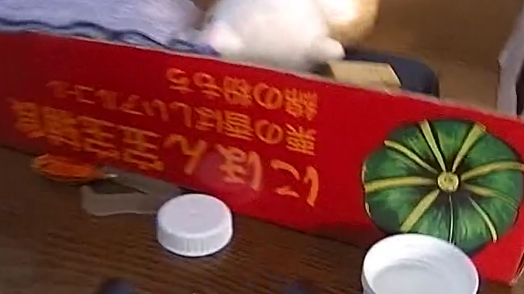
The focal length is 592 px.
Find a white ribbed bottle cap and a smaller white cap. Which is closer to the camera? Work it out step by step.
White ribbed bottle cap: pixel (418, 281), depth ≈ 18.9 cm
Smaller white cap: pixel (194, 225), depth ≈ 22.9 cm
Comparison: 18.9 < 22.9
Closer to the camera: white ribbed bottle cap
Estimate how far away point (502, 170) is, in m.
0.18
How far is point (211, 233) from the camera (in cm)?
22.5
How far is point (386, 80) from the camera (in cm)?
26.0
